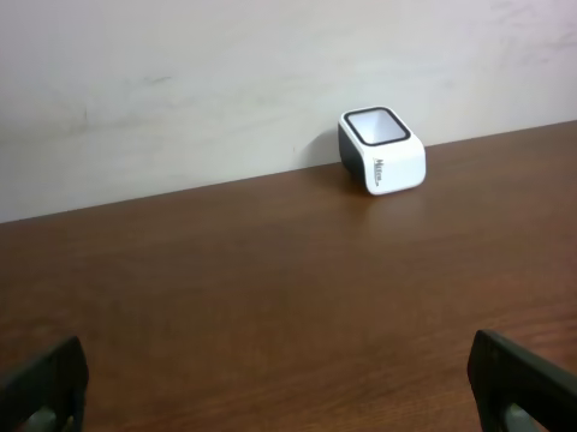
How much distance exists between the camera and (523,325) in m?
0.321

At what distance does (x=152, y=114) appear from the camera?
0.563 m

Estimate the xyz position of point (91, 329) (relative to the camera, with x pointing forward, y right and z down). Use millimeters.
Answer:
(366, -188, 108)

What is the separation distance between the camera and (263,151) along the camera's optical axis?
0.624 meters

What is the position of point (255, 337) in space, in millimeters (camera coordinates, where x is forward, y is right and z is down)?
(339, -29, 106)

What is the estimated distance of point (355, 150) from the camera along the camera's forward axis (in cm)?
53.4

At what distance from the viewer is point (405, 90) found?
0.624 meters

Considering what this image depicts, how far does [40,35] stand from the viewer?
1.603 feet

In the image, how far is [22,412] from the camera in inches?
2.80

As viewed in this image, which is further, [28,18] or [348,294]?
[28,18]

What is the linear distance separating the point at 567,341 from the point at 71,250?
53.7 centimetres

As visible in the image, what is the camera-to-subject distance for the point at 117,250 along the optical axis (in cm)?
48.7

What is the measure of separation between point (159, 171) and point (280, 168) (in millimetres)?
192

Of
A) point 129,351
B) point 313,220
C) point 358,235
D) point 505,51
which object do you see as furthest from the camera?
point 505,51

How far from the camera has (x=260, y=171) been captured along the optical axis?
63.7 cm

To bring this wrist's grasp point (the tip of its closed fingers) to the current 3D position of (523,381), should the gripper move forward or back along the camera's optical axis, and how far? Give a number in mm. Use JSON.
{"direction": "back", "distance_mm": 19}

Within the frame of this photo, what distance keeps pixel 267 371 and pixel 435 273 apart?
19.3 centimetres

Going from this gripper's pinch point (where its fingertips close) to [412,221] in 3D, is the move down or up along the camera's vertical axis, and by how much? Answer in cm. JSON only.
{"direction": "up", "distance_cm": 2.7}

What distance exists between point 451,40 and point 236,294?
507mm

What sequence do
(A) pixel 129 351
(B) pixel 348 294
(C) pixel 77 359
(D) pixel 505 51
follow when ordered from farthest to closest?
(D) pixel 505 51 → (B) pixel 348 294 → (A) pixel 129 351 → (C) pixel 77 359

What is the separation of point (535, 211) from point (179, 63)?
0.495 meters

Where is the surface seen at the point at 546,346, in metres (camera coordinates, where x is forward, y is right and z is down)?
(0.301, 0.198, 0.100)

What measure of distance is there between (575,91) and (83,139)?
0.816 meters

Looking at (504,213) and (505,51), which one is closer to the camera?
(504,213)

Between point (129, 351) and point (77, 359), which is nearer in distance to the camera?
point (77, 359)

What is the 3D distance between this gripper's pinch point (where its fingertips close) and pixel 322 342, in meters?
0.244

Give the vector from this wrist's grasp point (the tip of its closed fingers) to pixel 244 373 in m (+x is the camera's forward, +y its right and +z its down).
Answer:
(0.212, -0.032, 0.091)
